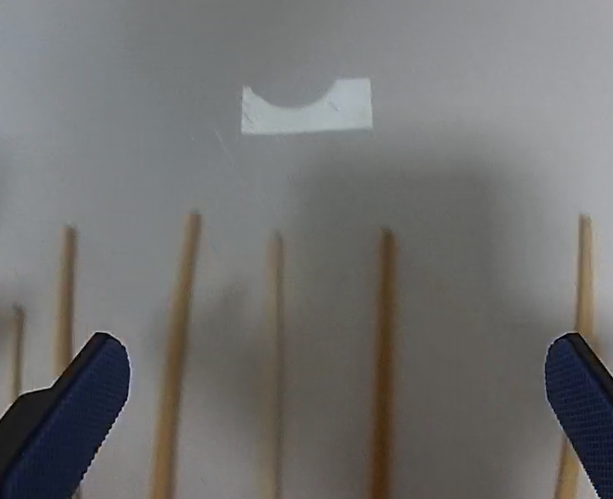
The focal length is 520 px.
Tell me the distance from the viewpoint to the spot at pixel (290, 44). A rough figure will do.
=> 28 cm
Tell me the distance from the viewpoint to the spot at pixel (149, 102). A rough figure will do.
=> 28 cm
Tell me the distance from the viewpoint to the spot at pixel (234, 287). A rough figure will do.
=> 23 cm
Tell me the distance from the viewpoint to the spot at pixel (366, 381). A rough figure will do.
=> 20 cm
Tell me the distance from the viewpoint to the spot at pixel (61, 203). A rough figure will do.
=> 26 cm
Tell me the distance from the viewpoint to the spot at pixel (427, 297). A rough figure will do.
=> 21 cm
Say the depth of the spot at pixel (357, 406). A rough figure will do.
=> 20 cm
